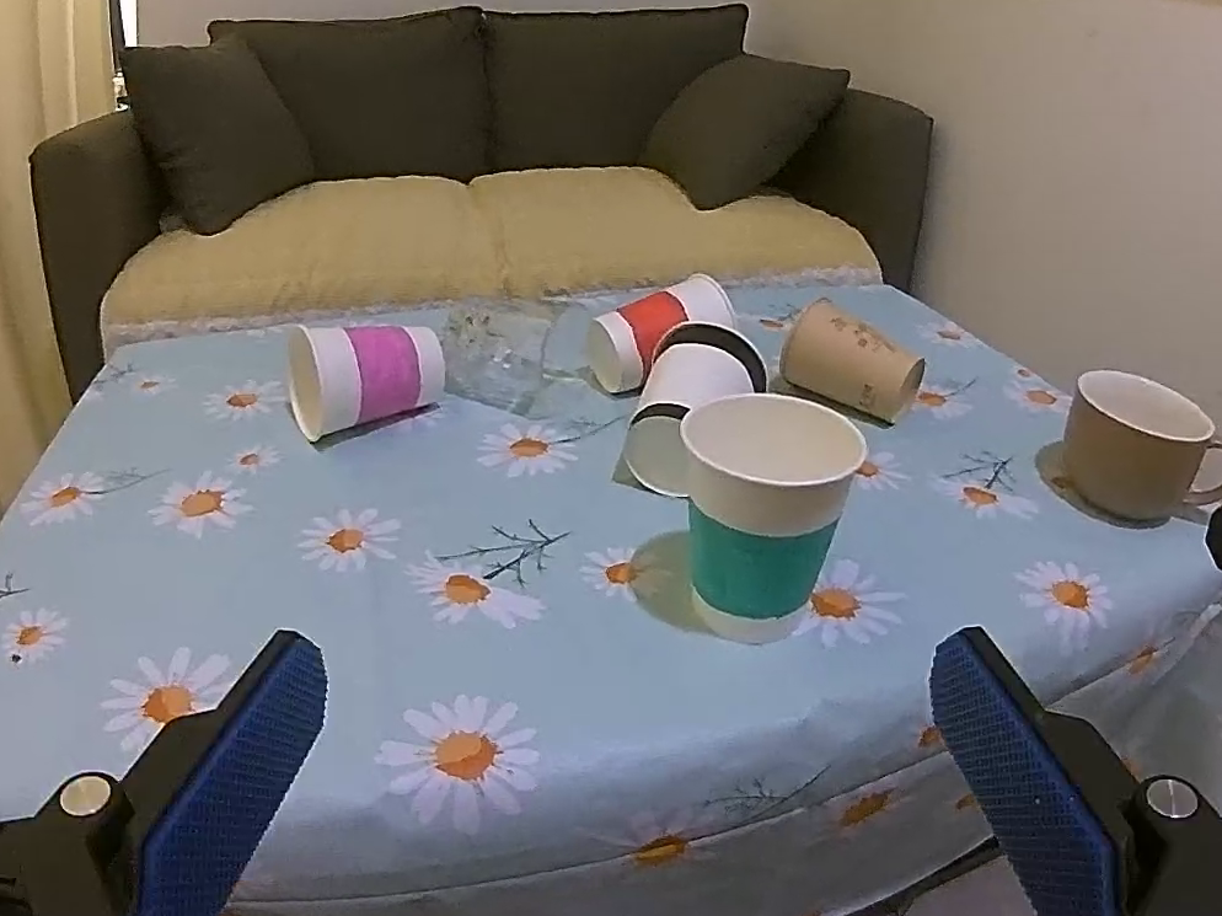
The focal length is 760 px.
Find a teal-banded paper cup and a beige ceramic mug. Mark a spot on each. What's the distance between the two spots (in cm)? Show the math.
Teal-banded paper cup: pixel (776, 461), depth ≈ 29.6 cm
Beige ceramic mug: pixel (1137, 439), depth ≈ 37.5 cm
Offset across the image ≈ 23.9 cm
Depth offset = 37.5 - 29.6 = 7.9 cm
Straight-line distance = sqrt(offset across the image^2 + depth offset^2) = sqrt(23.9^2 + 7.9^2) = 25.2 cm
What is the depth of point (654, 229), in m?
1.06
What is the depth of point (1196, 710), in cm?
41.7
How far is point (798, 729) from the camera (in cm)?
28.4
